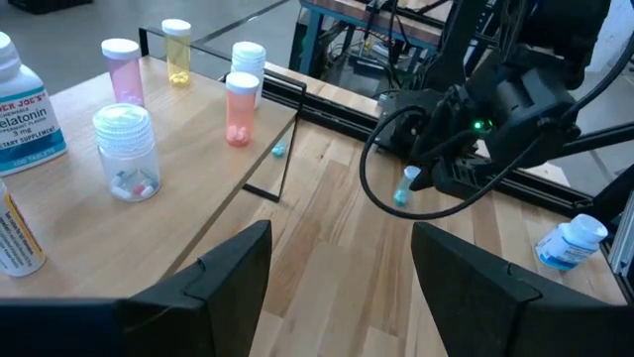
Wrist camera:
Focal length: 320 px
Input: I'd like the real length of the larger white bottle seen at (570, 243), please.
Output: 92 mm.
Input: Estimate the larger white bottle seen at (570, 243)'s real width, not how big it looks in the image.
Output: 57 mm.
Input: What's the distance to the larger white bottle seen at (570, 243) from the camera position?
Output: 445 mm.
